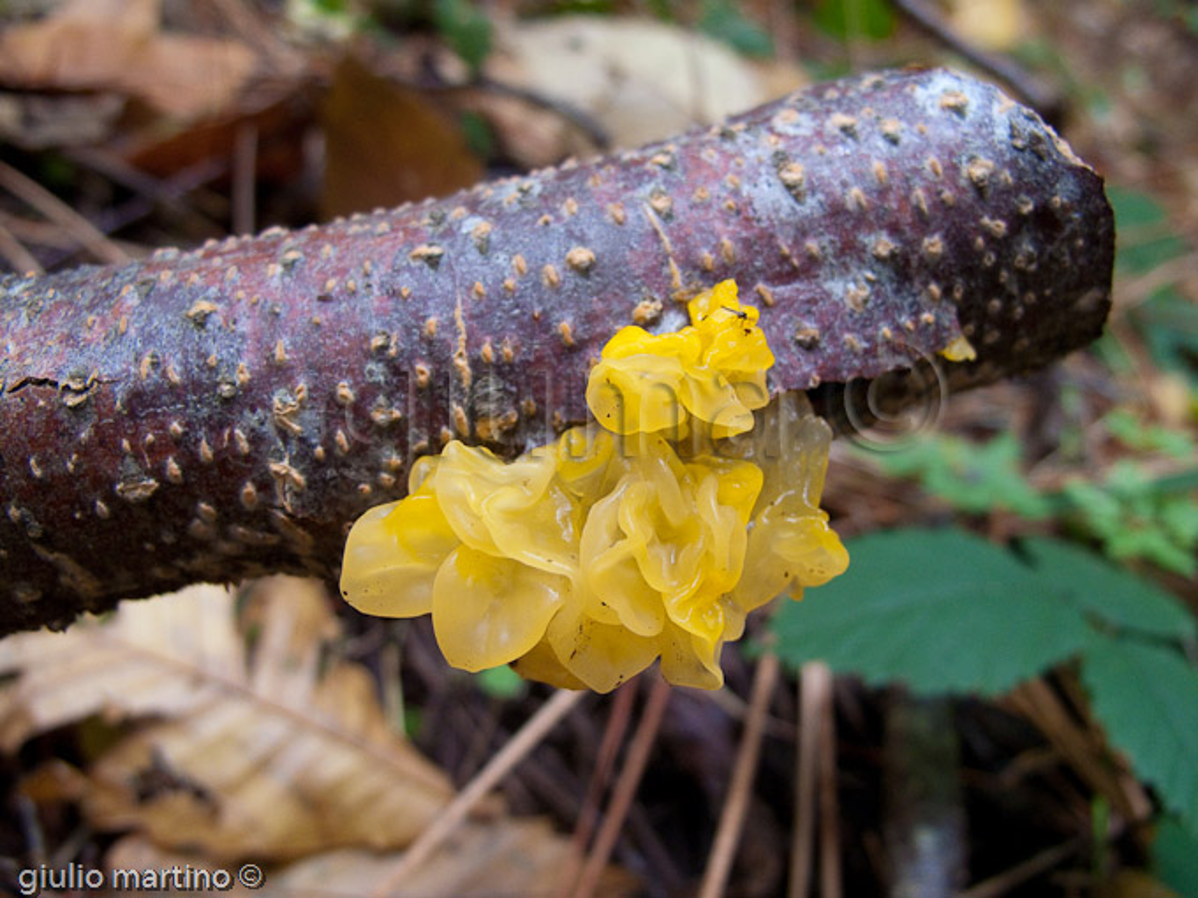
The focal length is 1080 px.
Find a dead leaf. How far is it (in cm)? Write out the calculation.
Position in the image: (626, 73)
Edge pixels: (495, 55), (763, 97)
Apparent size = sqrt((763 - 495)^2 + (97 - 55)^2) = 271 px
True size: about 5.9 cm
Distance = focal length * true size / apparent size = 1080 * 5.9 / 271 = 23.5 cm
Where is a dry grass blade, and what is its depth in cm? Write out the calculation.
Position in the image: (480, 787)
Edge pixels: (376, 897), (571, 692)
Apparent size = sqrt((571 - 376)^2 + (897 - 692)^2) = 283 px
True size: about 3.7 cm
Distance = focal length * true size / apparent size = 1080 * 3.7 / 283 = 14.1 cm
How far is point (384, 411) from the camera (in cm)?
9.0
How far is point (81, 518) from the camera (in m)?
0.091
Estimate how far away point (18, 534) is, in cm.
9.1
